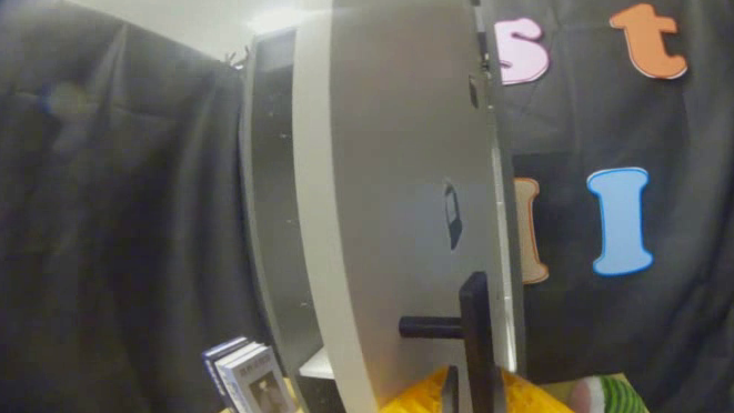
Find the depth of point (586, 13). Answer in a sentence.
That's 0.673 meters.
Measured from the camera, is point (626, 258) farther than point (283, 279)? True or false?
True
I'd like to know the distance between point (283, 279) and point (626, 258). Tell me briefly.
0.767 meters or so.
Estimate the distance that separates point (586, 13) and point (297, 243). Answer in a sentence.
I get 0.902 meters.
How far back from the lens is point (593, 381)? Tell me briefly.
0.596 meters, roughly.
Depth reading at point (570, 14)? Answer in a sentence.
Point (570, 14) sits about 0.696 meters away.
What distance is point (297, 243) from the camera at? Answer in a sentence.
It's roughly 0.625 meters from the lens.
